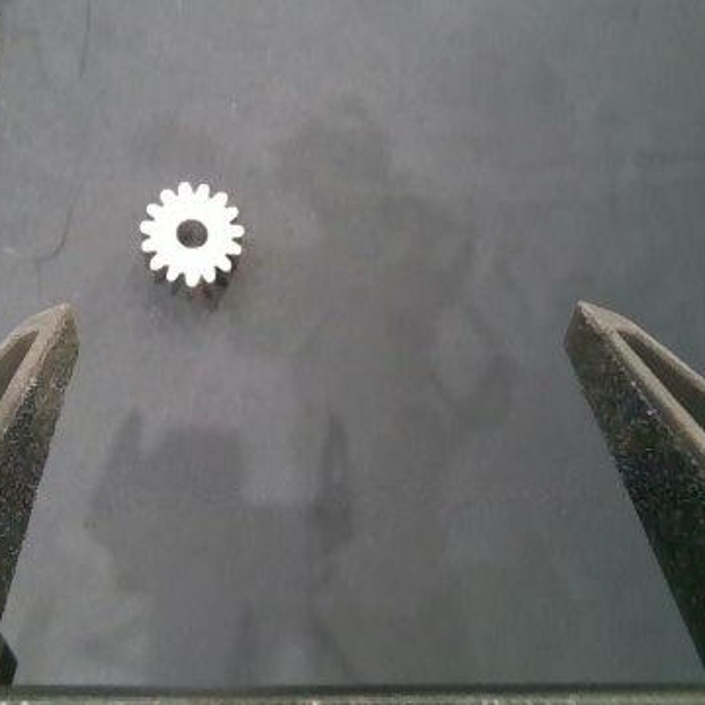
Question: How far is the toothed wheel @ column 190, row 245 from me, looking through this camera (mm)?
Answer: The depth is 322 mm.

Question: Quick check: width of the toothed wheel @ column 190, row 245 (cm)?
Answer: I'd say 4.7 cm.

